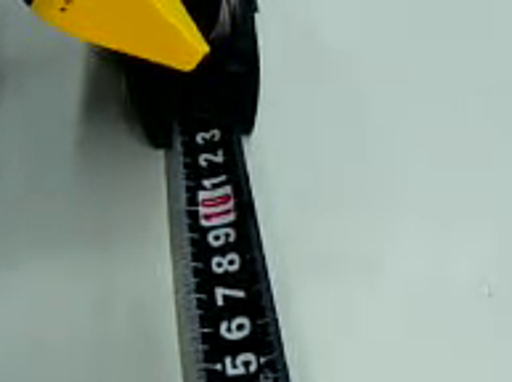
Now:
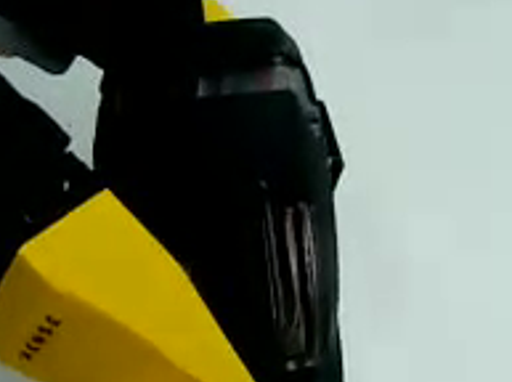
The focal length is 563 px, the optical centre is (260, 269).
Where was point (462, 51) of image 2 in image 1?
out of view
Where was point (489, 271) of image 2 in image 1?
[386, 46]
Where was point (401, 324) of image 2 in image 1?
[315, 72]
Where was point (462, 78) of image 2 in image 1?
out of view
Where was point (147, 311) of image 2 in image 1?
out of view
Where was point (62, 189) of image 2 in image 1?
out of view
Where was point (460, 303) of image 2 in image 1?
[361, 62]
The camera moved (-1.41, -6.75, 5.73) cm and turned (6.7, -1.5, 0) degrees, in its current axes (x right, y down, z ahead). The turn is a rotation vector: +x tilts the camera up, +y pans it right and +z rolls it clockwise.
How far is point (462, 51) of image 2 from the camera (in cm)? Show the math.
Match in image 1: out of view, so can't triangulate
Depth by eye ≈ 24.5 cm
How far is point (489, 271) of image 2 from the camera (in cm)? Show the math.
Match in image 1: (386, 46)
Lens distortion: too large to triangulate
Depth by eye ≈ 16.7 cm
